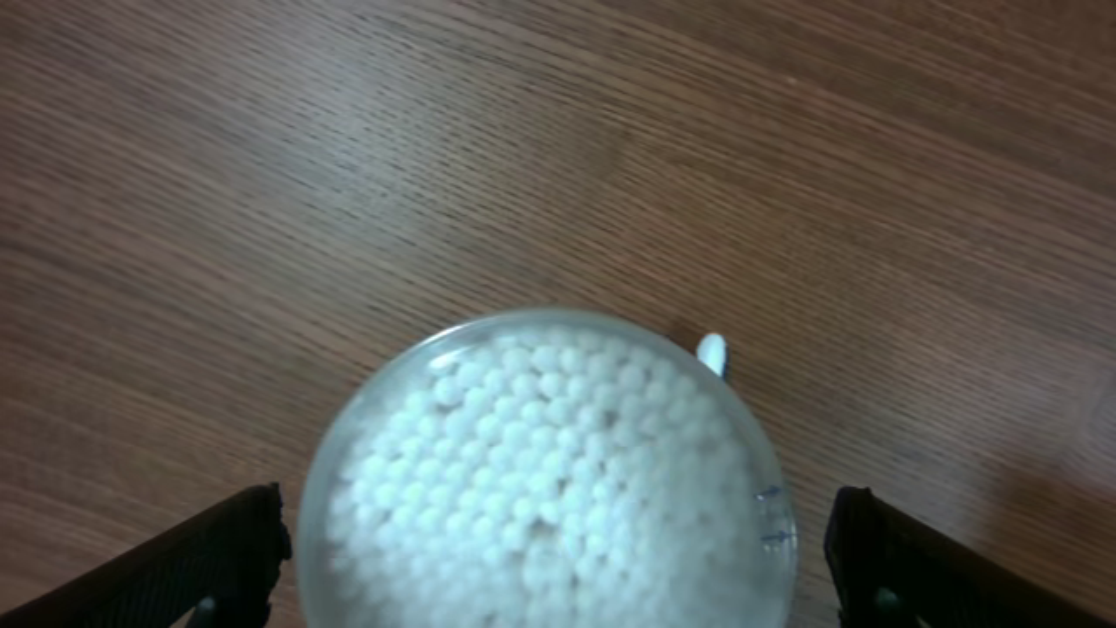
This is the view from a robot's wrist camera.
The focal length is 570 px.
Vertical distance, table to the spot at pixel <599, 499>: 7.9 cm
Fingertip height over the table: 7.9 cm
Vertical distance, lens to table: 17.2 cm
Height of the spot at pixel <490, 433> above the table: 8.0 cm
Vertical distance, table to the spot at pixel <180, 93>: 0.0 cm
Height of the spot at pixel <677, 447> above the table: 7.9 cm
